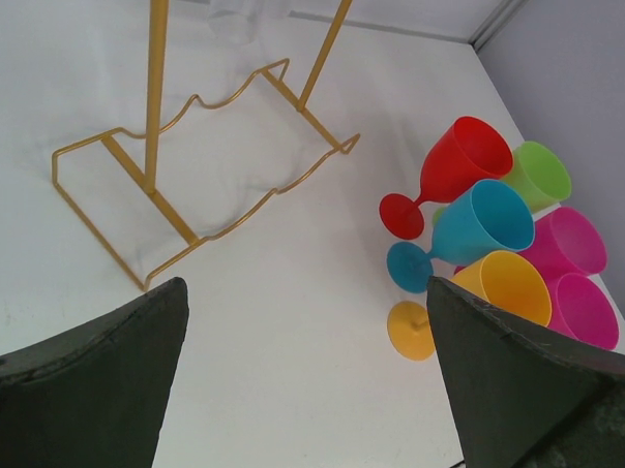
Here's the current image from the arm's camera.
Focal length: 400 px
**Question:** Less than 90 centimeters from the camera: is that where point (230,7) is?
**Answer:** Yes

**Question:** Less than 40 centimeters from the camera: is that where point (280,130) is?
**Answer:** No

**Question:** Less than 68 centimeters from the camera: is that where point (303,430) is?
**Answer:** Yes

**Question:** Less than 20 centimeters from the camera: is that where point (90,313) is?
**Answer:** No

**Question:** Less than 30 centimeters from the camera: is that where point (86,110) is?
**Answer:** No

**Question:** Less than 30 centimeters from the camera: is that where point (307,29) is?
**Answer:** No

